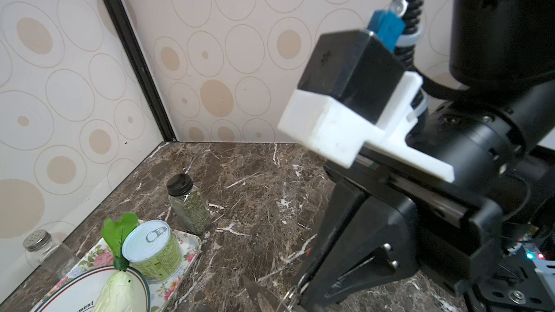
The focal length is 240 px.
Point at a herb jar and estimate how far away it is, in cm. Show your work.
Position in the image: (186, 199)
Edges: (172, 177), (205, 229)
Apparent size = √((205 − 172)² + (229 − 177)²) = 62 px
True size ≈ 11.3 cm
Depth = focal length × true size ÷ apparent size = 240 × 11.3 ÷ 62 = 43.7 cm
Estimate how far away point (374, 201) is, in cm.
13.5
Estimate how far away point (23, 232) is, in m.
0.465
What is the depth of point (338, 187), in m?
0.158
